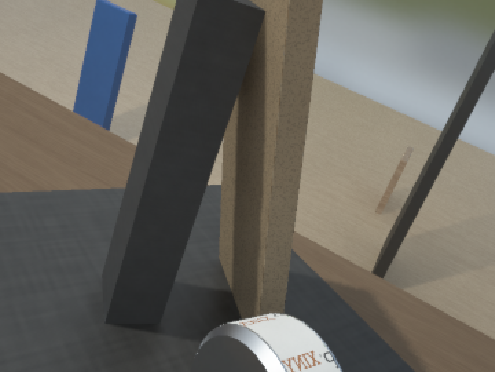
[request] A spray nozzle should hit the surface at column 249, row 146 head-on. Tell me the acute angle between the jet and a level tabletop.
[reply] 16°
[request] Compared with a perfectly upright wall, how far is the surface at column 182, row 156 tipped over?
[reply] 0°
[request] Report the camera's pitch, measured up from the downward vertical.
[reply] 65°
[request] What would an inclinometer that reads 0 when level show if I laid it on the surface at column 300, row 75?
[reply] 90°
